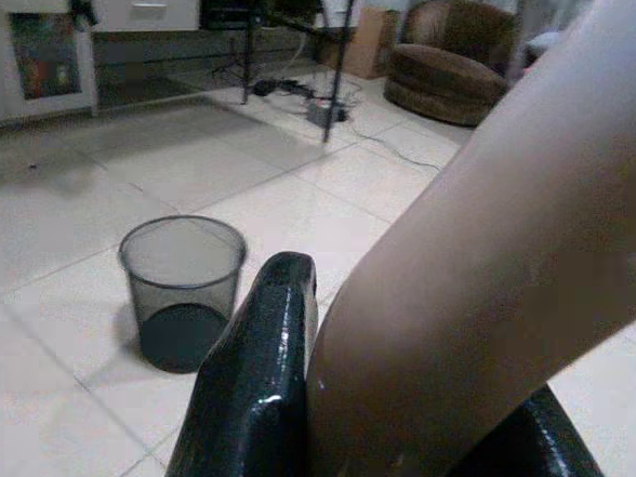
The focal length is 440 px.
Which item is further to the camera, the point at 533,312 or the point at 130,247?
the point at 130,247

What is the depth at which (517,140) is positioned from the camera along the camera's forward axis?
0.063 m

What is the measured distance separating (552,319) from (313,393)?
3.5 cm

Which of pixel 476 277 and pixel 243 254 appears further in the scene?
pixel 243 254

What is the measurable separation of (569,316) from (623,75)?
0.032 metres

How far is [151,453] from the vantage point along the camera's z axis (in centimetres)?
73.5

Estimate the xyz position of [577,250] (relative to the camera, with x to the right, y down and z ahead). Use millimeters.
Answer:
(34, 2, 57)

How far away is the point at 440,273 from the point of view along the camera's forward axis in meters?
0.068

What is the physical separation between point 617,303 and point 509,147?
0.084ft

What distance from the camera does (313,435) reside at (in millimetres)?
63

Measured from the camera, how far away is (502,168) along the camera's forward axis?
64 millimetres

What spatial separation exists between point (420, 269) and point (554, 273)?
19mm

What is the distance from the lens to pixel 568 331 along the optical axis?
0.203 feet

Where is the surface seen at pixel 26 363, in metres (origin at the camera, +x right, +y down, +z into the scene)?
(-0.548, 0.236, 0.825)

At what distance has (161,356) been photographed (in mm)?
821

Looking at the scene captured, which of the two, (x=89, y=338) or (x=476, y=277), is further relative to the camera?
(x=89, y=338)

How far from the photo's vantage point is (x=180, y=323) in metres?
0.784

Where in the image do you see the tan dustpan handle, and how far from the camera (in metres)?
[511, 246], 0.061 metres
